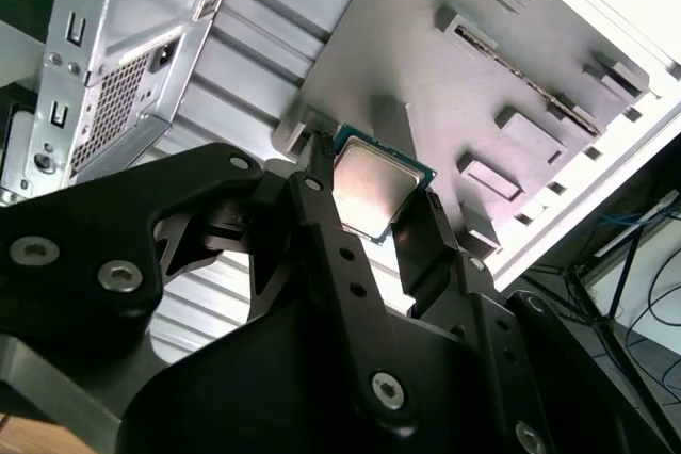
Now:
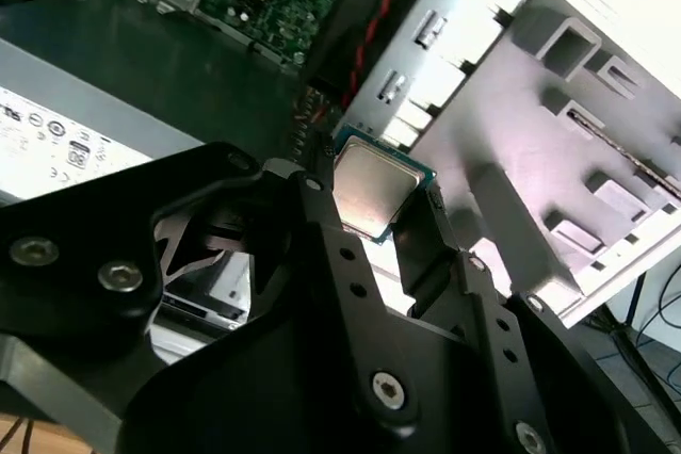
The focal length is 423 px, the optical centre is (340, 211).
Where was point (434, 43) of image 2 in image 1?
out of view
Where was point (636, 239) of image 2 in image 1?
[562, 188]
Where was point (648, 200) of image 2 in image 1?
[565, 140]
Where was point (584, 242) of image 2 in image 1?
[500, 187]
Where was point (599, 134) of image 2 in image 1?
[495, 57]
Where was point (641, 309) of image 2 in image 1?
[627, 303]
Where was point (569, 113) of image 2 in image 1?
[457, 30]
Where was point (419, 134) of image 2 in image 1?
[312, 63]
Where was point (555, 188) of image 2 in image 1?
[464, 124]
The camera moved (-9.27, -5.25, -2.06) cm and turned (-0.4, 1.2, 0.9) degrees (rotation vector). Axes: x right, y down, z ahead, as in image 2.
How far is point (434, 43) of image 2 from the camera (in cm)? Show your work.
Match in image 1: out of view, so can't triangulate
Depth by eye ~ 13.8 cm
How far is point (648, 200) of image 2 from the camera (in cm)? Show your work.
Match in image 1: (565, 140)
Lens distortion: small
Without the rotation = (565, 140) rotated by (0.4, -1.2, -0.9) degrees = (553, 134)
Shift in x = 553 - 648 = -95 px
Pixels from centre = 553 - 340 = 213 px
Depth = (focal length * move right - pixels from centre * move ahead) / shift = (423 * (-9.27) - 213 * (-2.06)) / (-95) = (-3921.21 - (-438.78)) / (-95) = -3482.43 / (-95) = 36.7 cm
